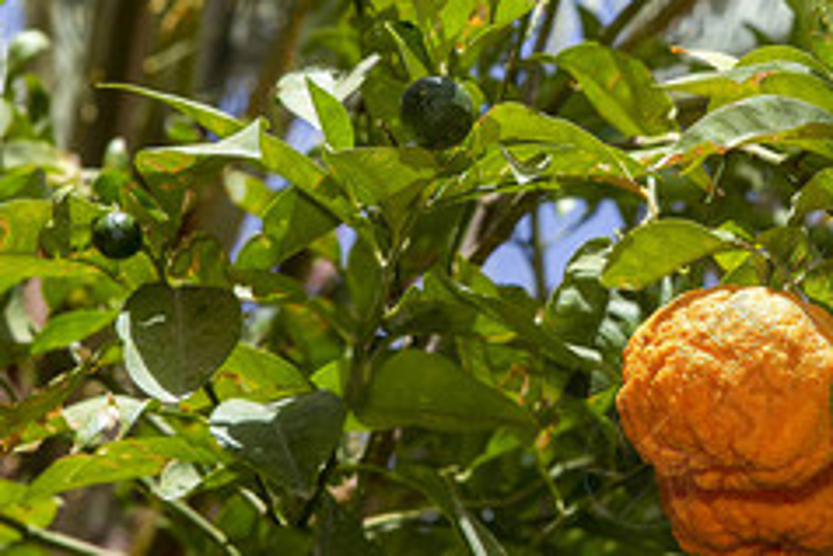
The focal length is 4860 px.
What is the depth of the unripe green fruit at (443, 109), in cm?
158.8
